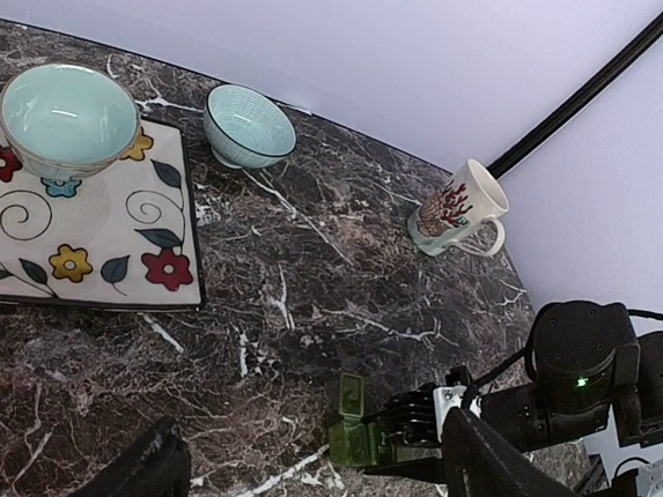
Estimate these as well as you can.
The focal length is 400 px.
### Please give the three-axis offset from the jaws to the teal bowl at pixel x=231, y=109.
left 93 mm, up 32 mm, forward 394 mm

### Side offset from my fingertips to the flowered square plate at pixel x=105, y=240?
left 166 mm

